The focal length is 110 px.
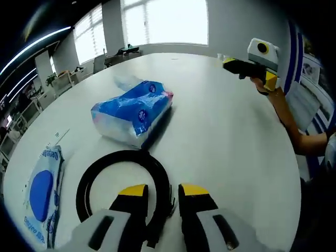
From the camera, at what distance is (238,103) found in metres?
0.26

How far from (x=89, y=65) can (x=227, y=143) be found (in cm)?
413.8

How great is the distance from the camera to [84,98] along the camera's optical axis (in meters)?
0.33

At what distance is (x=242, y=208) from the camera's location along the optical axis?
0.299 feet

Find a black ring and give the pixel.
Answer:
[105,168]

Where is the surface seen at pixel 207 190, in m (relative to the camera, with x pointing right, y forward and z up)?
(0.051, 0.118, -0.069)

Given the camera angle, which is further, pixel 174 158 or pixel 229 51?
pixel 229 51

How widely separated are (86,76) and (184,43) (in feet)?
8.20

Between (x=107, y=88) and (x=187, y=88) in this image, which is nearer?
(x=187, y=88)

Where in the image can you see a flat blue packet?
[42, 194]

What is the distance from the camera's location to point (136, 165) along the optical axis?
14.6 centimetres

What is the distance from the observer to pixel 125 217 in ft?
0.17

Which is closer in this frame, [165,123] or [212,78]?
[165,123]

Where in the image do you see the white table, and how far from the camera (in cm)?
[226,136], 17.5 cm

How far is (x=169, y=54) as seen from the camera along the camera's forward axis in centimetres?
103.6

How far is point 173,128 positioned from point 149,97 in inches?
2.63

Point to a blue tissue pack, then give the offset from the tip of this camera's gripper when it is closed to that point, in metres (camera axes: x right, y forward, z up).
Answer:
[134,111], offset (-0.039, 0.016, 0.079)

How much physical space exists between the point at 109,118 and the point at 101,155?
65 mm

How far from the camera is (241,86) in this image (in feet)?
1.17

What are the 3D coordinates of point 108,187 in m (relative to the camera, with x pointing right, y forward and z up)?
(-0.075, 0.120, -0.073)

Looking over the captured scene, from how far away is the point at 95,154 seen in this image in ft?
0.52
